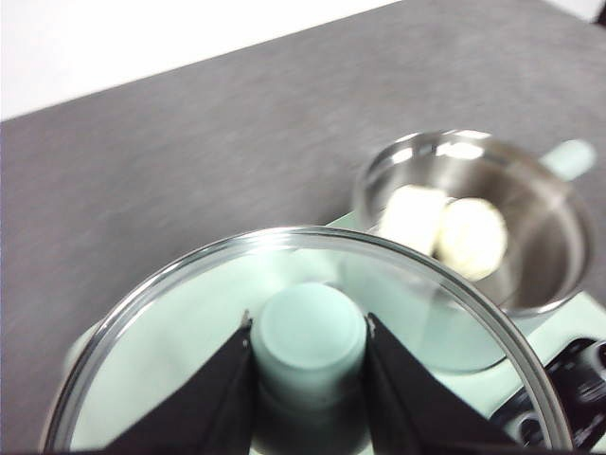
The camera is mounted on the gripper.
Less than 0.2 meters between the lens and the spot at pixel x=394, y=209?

No.

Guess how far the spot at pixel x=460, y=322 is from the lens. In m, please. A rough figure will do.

0.18 meters.

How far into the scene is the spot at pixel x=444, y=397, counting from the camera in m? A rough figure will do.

0.08 meters.

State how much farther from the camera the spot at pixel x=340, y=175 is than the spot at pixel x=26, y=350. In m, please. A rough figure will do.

0.15 meters.

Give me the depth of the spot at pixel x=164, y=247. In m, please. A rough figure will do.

0.42 meters.

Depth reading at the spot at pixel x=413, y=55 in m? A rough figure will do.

0.66 meters.

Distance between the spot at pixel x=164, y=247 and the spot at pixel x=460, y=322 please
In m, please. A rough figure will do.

0.32 meters.

